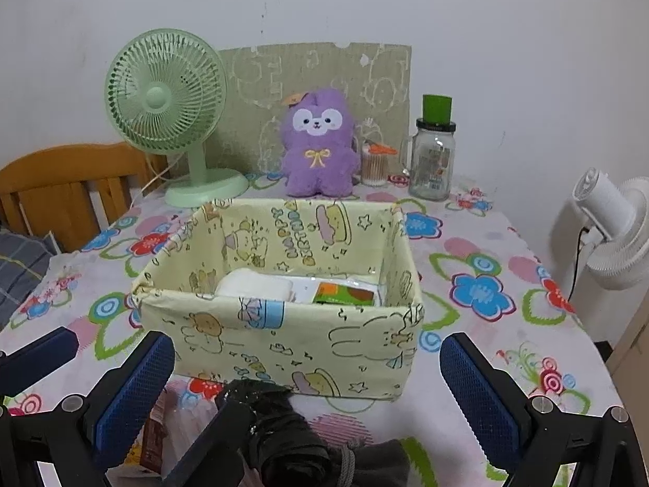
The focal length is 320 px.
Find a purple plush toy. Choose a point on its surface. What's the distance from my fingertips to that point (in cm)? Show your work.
Where the fingertips would meet: at (308, 331), depth ≈ 12.9 cm
Purple plush toy: at (322, 162), depth ≈ 54.7 cm
Forward = object depth - fingertip depth = 54.7 - 12.9 = 41.8 cm
Right of the fingertips ≈ 2.6 cm
Down from the fingertips ≈ -17.7 cm
Straight-line distance = √(forward² + right² + down²) = √(41.8² + 2.6² + (-17.7)²) = 45.5 cm
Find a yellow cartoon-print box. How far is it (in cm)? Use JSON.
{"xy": [330, 350], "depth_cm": 19.3}
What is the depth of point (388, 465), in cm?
15.3
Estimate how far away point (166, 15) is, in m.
0.537
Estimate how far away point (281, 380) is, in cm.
22.1
